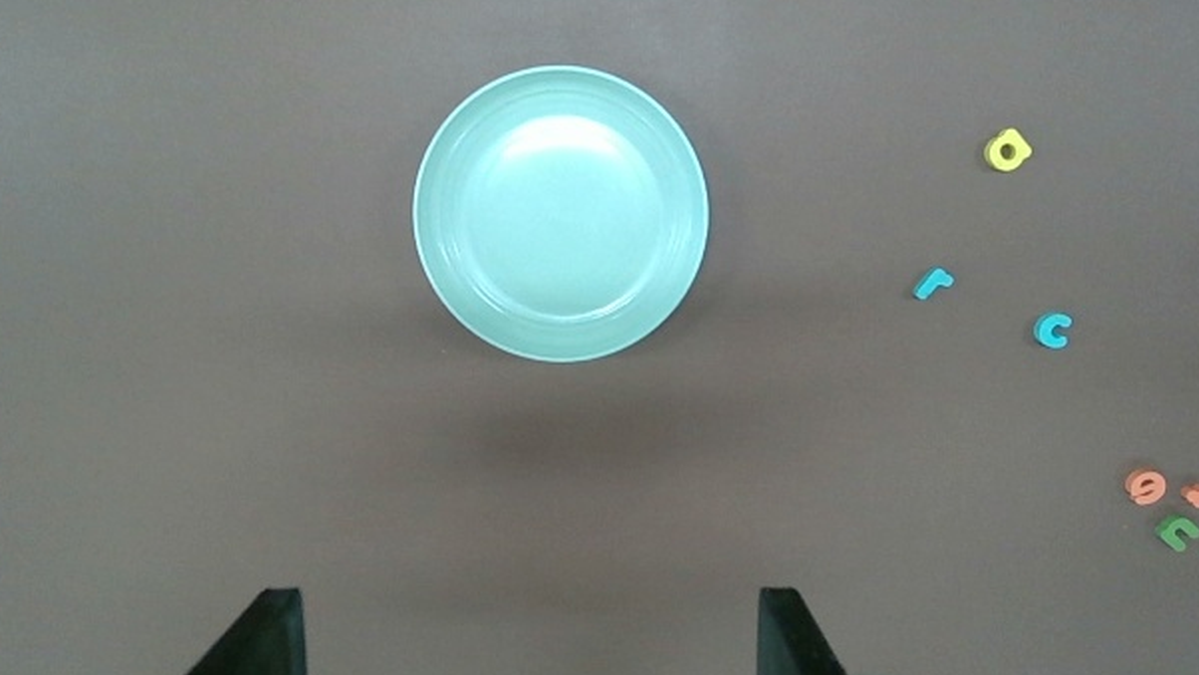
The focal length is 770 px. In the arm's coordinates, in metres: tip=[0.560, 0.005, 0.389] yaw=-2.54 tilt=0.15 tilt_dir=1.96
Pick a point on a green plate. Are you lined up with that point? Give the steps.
Green plate: at (560, 206)
Where the gripper would land: (584, 272)
Error right in the image: about -0.016 m
Error up in the image: about 0.046 m
Image right, in the arm's axes = (cos(yaw), sin(yaw)) = (cos(-2.54), sin(-2.54)) = (-0.824, -0.566)
Image up, in the arm's axes = (-sin(yaw), cos(yaw)) = (0.566, -0.824)
Move = error right * image right + error up * image up = -0.016 * (-0.824, -0.566) + 0.046 * (0.566, -0.824) = (0.039, -0.029) m
Target = tip + move = (0.560, 0.005) + (0.039, -0.029) = (0.599, -0.024) m
Distance to move = sqrt(0.039^2 + (-0.029)^2) = 0.049 m
Lined up (within 0.02 m)? 0.049 >= 0.02, so no
